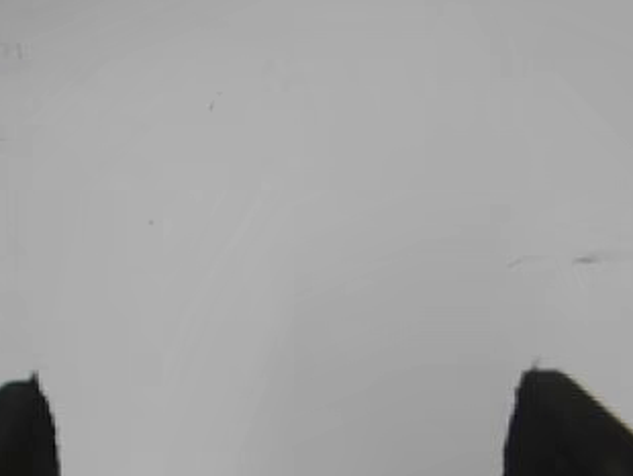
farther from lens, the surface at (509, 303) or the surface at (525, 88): the surface at (525, 88)
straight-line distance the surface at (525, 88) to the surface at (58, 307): 9in
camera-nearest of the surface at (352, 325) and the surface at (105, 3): the surface at (352, 325)
